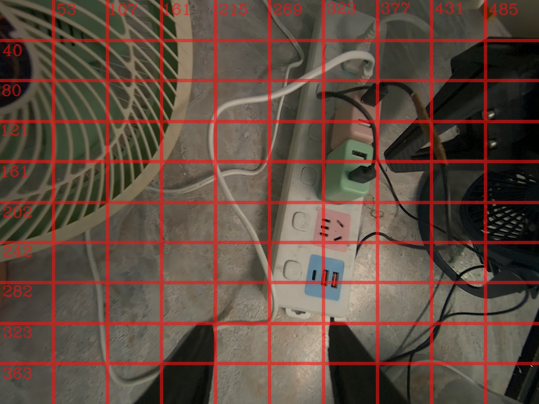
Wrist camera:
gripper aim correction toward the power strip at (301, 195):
right: 2.7 centimetres / up: 0.2 centimetres
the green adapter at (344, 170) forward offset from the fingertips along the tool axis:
10.2 centimetres
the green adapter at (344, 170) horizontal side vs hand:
right
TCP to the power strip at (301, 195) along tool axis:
12.5 centimetres
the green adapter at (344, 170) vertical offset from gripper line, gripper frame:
up: 3.2 centimetres
